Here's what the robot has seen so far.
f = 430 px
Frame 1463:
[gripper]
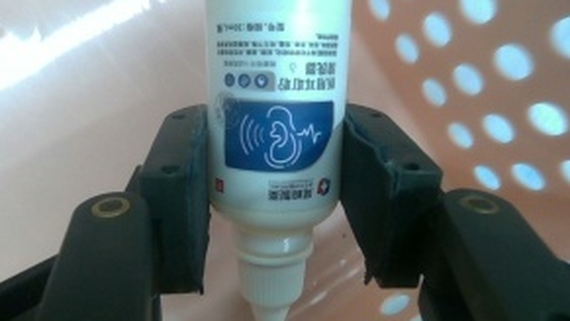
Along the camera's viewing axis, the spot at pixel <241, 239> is 10.3 cm out.
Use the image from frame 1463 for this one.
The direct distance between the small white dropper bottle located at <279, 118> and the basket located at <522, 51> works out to 5.4 cm.
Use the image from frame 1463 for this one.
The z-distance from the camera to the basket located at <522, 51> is 9.5 cm.
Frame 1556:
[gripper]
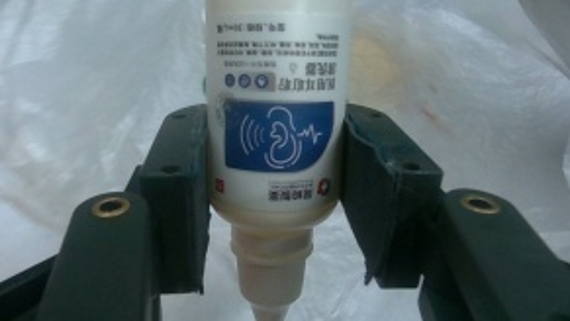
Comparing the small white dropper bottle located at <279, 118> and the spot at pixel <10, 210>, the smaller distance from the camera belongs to the small white dropper bottle located at <279, 118>.
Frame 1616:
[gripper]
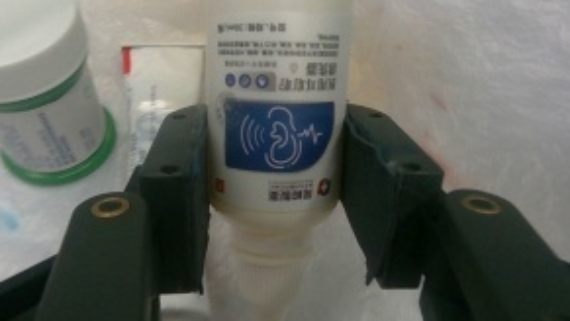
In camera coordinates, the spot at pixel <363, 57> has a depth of 18.7 cm.
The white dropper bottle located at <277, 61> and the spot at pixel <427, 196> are 3.9 cm apart.
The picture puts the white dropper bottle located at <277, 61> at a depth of 8.6 cm.
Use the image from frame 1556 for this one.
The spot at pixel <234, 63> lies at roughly 9.0 cm from the camera.
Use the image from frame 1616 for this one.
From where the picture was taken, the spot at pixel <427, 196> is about 7.9 cm away.
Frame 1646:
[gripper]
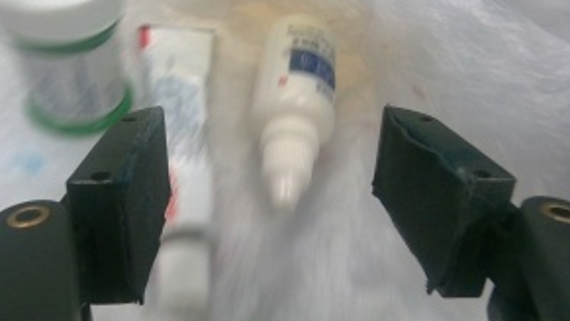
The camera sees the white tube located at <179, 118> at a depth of 14.6 cm.
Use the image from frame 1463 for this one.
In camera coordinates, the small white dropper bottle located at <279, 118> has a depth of 9.3 cm.
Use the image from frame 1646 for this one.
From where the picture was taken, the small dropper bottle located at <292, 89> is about 15.8 cm away.
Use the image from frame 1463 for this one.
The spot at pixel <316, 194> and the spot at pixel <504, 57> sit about 5.2 cm from each other.
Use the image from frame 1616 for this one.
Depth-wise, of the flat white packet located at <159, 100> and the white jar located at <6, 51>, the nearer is the white jar.
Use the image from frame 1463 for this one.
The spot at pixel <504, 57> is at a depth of 10.0 cm.
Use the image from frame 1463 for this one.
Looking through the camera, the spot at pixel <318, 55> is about 9.3 cm away.
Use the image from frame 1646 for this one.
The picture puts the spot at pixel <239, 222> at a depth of 14.2 cm.
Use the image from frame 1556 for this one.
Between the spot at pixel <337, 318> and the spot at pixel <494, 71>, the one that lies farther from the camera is the spot at pixel <494, 71>.
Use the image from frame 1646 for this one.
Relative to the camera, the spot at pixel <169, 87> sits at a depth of 15.6 cm.
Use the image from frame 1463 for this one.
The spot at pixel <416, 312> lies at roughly 11.5 cm from the camera.
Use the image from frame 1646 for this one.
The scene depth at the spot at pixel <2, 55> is 16.2 cm.
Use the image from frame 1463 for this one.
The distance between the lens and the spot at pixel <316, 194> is 9.9 cm.
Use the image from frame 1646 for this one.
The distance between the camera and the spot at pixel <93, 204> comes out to 6.8 cm.
